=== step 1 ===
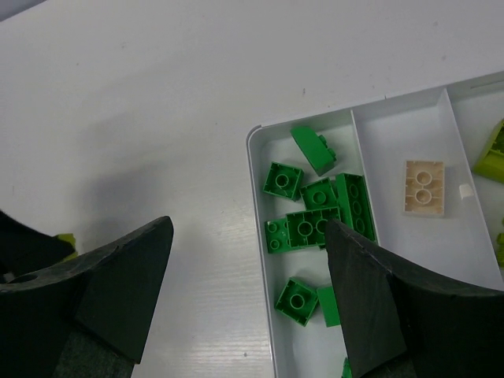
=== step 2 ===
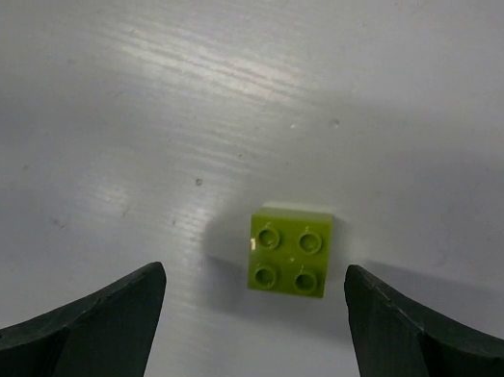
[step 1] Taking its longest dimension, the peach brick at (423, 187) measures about 4.7 centimetres.
